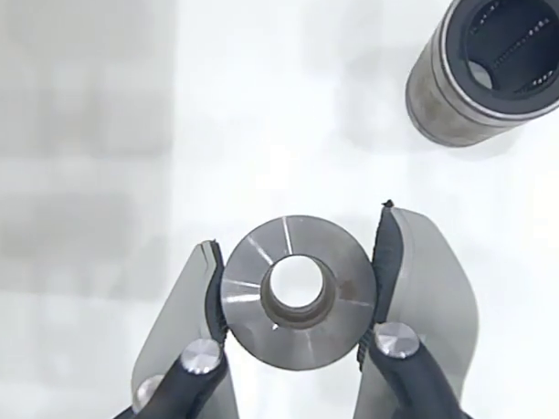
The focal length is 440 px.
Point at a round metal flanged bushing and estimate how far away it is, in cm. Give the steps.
Pixel: (286, 337)
Edges: (298, 215), (298, 370)
Size in pixels = 370 - 215 = 155 px
Actual size ≈ 4.0 cm
Distance = focal length * actual size / size in pixels = 440 * 4.0 / 155 = 11.4 cm
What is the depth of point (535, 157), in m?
0.212
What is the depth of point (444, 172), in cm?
21.6
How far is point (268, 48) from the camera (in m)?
0.216
